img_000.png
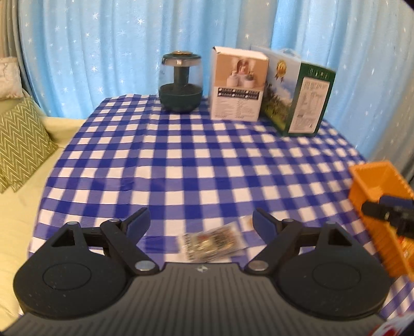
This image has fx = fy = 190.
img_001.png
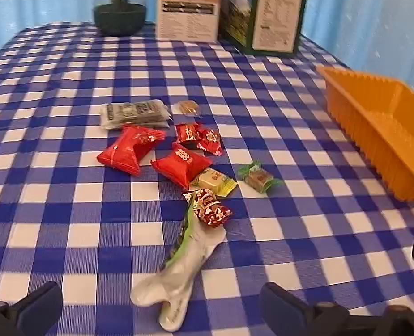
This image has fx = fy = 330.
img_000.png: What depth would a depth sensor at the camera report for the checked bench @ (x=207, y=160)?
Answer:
The depth is 37.5 cm.
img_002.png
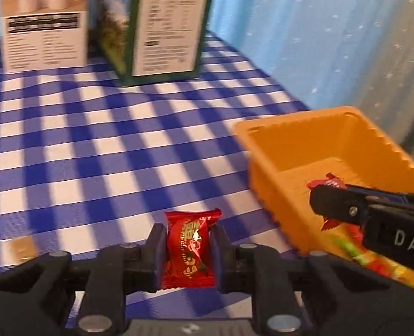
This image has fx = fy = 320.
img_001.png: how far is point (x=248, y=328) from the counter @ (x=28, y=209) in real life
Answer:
The distance is about 22.7 cm.
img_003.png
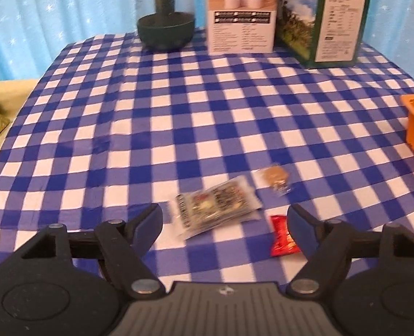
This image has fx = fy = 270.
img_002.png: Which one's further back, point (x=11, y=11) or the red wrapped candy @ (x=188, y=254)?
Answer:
That's point (x=11, y=11).
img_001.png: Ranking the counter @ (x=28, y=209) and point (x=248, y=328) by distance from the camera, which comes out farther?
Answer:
The counter @ (x=28, y=209), by depth.
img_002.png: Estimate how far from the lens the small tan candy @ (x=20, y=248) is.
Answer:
22.3 cm or so.
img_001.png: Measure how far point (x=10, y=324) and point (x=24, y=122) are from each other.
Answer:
Best guess: 39.1 cm.
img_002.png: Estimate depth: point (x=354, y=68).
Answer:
95.7 cm from the camera.
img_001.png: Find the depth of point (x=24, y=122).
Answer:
The depth is 39.5 cm.
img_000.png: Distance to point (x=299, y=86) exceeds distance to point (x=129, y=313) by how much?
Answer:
Around 33.8 cm, I think.
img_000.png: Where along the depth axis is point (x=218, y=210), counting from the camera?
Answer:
I'd say 29.2 cm.
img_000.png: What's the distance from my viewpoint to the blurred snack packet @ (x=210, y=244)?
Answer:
Estimated at 22.7 cm.
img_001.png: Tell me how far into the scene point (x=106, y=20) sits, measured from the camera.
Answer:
I'd estimate 67.2 cm.
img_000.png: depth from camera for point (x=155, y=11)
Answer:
That's 55.8 cm.
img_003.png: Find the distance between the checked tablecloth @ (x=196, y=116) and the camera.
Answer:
It's about 36.9 cm away.
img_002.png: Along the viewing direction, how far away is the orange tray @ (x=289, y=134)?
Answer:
Somewhere near 35.0 cm.
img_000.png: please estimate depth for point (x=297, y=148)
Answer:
42.9 cm.
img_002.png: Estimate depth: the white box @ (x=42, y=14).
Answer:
Looks like 37.7 cm.
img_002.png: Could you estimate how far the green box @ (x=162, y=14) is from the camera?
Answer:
Depth: 38.6 cm.
